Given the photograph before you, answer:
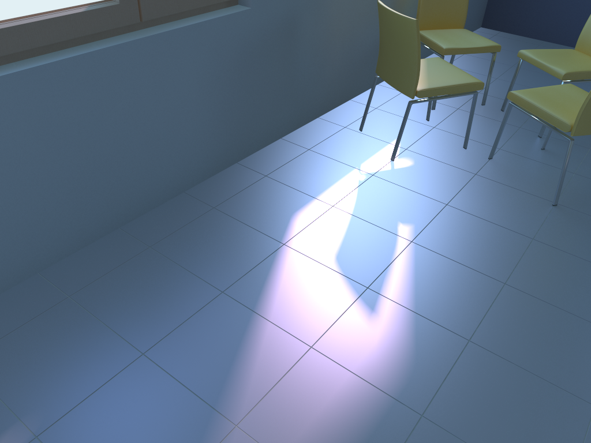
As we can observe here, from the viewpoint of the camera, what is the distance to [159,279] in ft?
6.08

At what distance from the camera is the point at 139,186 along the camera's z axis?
6.83 ft

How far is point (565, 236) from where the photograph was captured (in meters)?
2.17

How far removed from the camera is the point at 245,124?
2.48 meters

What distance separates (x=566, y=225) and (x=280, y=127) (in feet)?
4.78

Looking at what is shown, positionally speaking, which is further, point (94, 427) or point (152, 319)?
point (152, 319)

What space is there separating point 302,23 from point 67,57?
1.27 m

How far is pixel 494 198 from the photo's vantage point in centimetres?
239

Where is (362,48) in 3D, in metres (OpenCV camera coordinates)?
(0.40, -1.05, 3.10)

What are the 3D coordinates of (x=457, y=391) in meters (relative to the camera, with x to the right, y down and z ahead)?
(0.48, 0.51, 1.52)

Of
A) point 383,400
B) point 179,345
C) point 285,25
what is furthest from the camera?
point 285,25

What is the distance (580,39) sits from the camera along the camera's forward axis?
119 inches

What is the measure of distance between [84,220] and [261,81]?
105 centimetres

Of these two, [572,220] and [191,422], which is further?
[572,220]

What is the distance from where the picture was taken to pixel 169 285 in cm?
183

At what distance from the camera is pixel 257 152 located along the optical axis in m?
2.64

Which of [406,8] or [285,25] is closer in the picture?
[285,25]

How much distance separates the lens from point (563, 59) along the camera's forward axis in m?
2.90

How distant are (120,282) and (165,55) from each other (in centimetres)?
86

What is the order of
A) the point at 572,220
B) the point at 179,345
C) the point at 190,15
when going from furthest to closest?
the point at 572,220 > the point at 190,15 > the point at 179,345

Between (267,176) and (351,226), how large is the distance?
533mm

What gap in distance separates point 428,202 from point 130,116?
1.33 meters

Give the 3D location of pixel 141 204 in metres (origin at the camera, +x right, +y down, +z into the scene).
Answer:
(-0.64, -0.07, 2.13)
